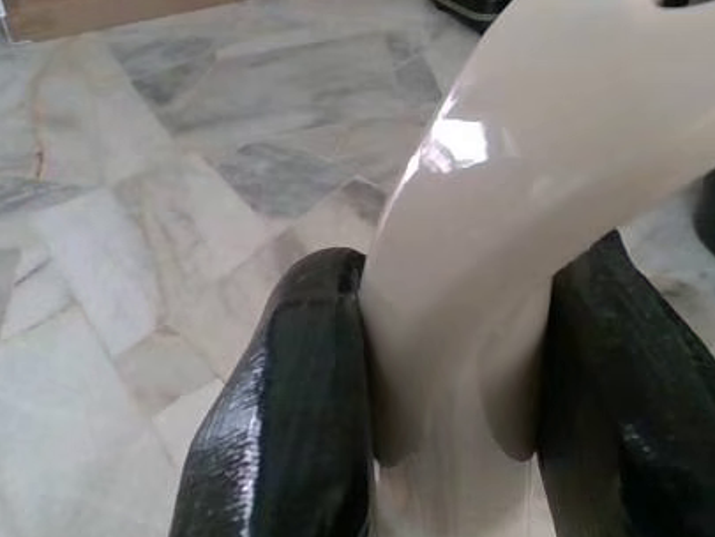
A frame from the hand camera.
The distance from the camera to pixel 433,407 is 73mm.
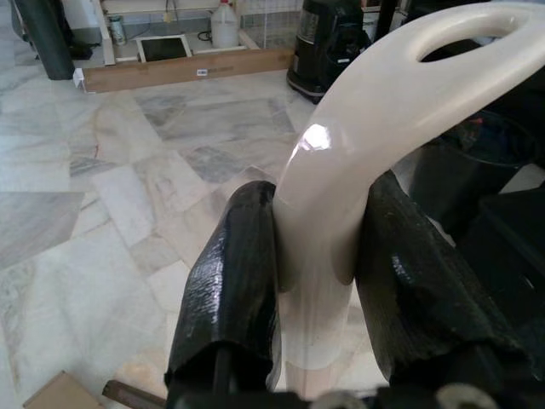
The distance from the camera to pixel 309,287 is 81mm.
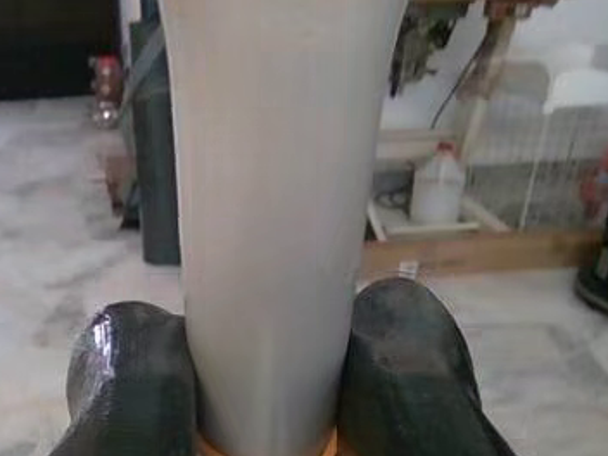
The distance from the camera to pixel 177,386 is 76mm.
